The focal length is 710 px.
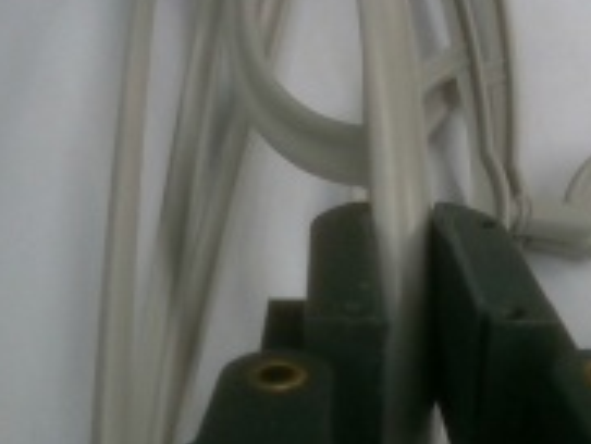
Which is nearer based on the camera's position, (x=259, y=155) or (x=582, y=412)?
(x=582, y=412)

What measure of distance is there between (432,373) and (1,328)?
6.62 inches

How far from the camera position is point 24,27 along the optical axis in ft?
0.841

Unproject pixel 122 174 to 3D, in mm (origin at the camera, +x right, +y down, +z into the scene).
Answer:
(-57, -16, 241)

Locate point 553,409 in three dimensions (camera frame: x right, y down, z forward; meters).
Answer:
(0.025, 0.018, 0.068)

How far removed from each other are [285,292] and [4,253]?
9.0 cm

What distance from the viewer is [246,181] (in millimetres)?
244

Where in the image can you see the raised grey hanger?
(383, 132)

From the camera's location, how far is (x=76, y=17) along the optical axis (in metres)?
0.259

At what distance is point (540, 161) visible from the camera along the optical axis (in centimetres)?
25.6

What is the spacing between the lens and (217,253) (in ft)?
0.768

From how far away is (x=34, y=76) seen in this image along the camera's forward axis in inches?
9.86

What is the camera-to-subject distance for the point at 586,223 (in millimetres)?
233

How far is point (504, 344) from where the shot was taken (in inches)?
2.89

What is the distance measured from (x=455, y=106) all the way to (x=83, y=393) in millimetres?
159

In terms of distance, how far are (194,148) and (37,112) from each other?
5.5 cm

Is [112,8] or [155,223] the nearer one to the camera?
[155,223]

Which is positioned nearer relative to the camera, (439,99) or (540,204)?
(540,204)
